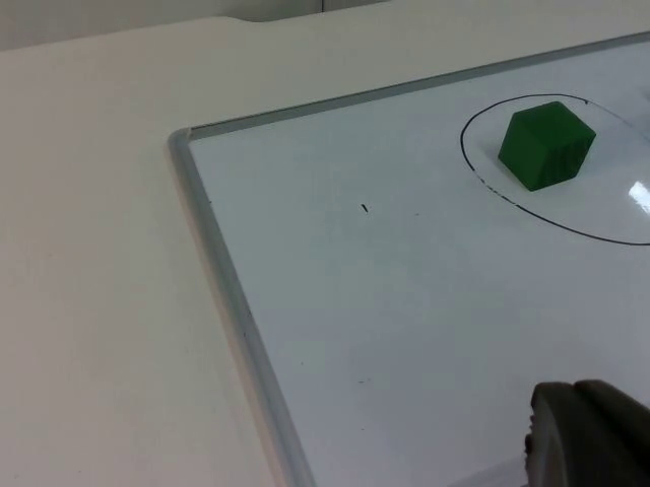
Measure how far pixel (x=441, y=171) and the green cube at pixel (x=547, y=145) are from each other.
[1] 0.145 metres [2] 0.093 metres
[2] 0.093 metres

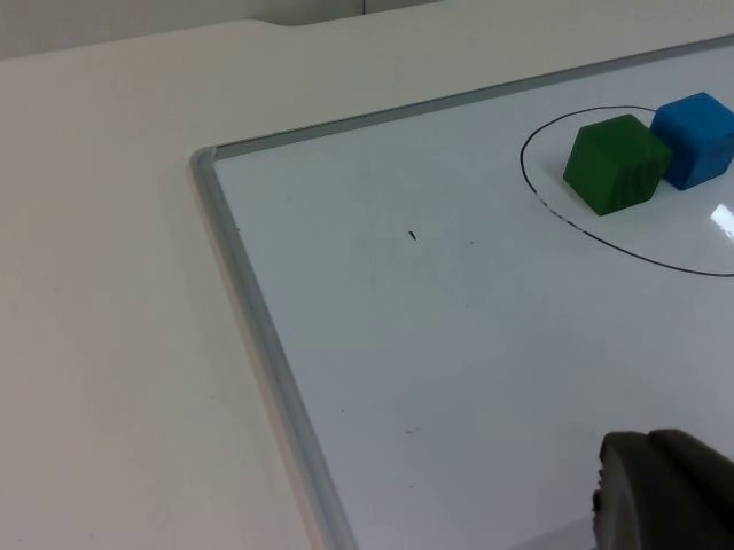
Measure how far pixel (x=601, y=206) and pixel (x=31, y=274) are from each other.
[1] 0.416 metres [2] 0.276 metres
[1] 0.416 metres

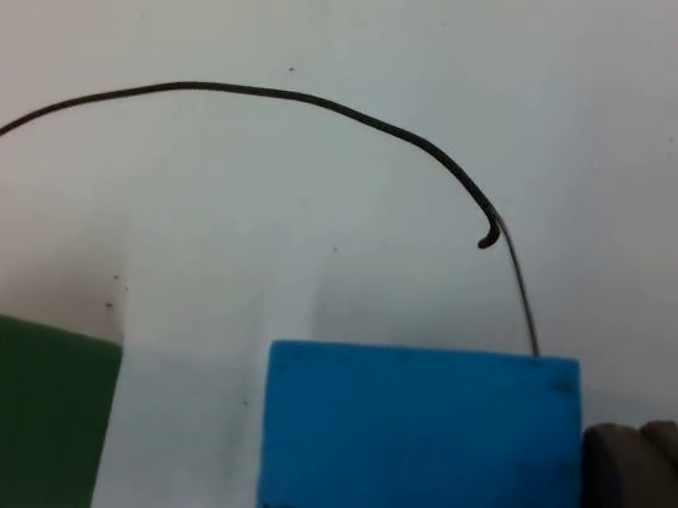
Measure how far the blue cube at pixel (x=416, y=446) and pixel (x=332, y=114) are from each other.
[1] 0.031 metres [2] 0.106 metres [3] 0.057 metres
[2] 0.106 metres

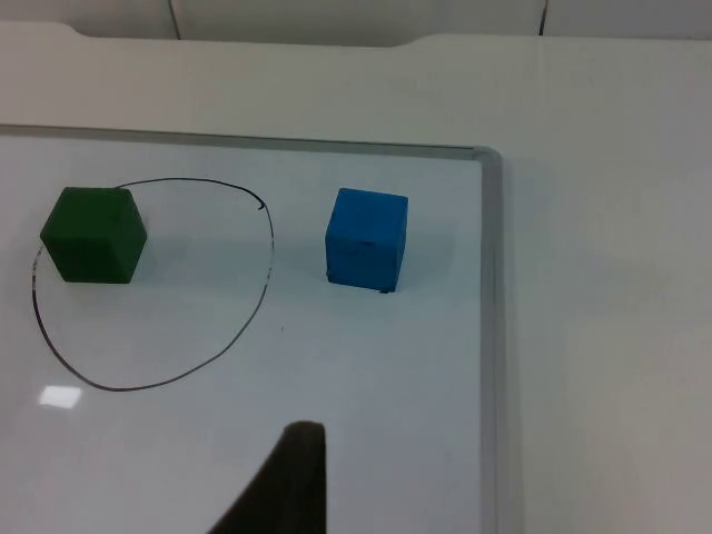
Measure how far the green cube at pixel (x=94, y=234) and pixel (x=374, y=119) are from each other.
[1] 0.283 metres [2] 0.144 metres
[1] 0.283 metres

